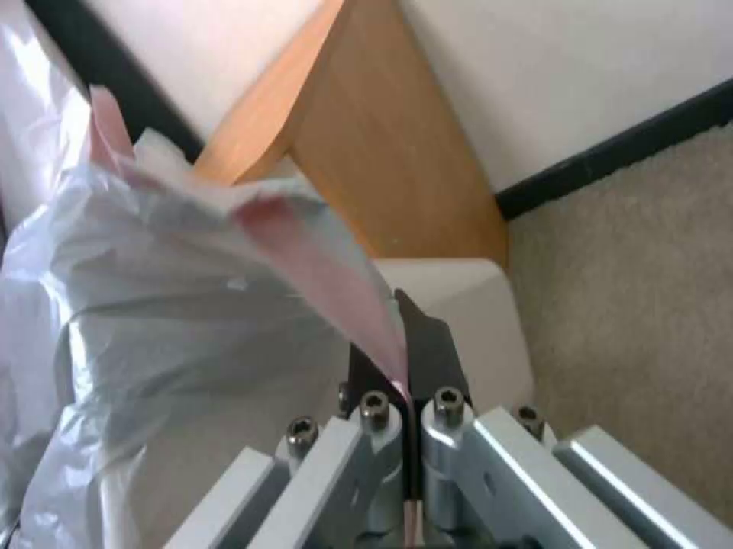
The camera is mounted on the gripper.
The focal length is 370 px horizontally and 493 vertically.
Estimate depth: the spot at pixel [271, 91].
Roughly 47.8 cm.

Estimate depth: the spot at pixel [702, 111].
Roughly 52.7 cm.

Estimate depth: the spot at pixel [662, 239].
Roughly 52.3 cm.

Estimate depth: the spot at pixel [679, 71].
Roughly 51.1 cm.

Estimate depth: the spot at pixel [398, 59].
Roughly 51.2 cm.

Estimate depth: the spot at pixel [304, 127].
Roughly 34.2 cm.

